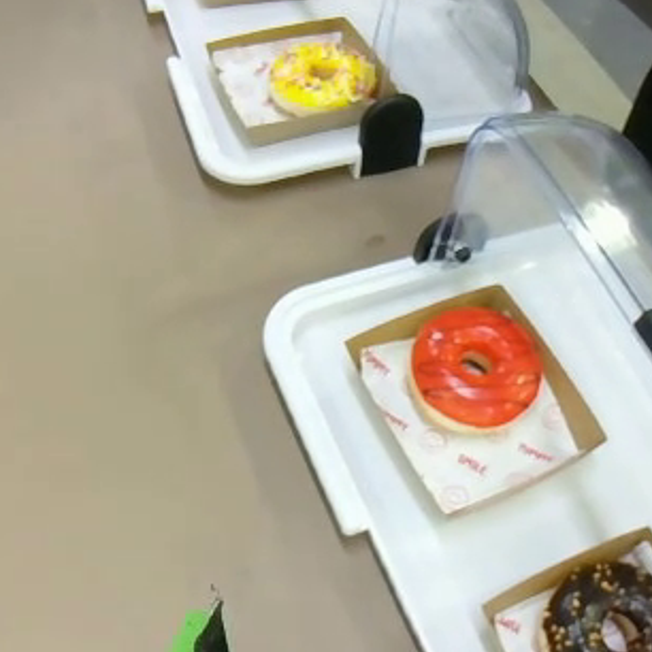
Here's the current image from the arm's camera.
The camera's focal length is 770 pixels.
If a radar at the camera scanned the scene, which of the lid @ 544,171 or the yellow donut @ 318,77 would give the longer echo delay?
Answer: The yellow donut
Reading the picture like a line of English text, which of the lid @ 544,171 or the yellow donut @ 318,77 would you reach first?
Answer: The yellow donut
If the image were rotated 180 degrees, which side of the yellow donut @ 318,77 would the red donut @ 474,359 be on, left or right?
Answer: Left
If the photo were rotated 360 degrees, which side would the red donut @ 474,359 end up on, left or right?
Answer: Right
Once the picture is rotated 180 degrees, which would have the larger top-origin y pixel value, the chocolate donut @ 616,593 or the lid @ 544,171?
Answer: The lid
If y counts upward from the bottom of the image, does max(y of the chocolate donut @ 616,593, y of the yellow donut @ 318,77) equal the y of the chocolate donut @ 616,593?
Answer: No
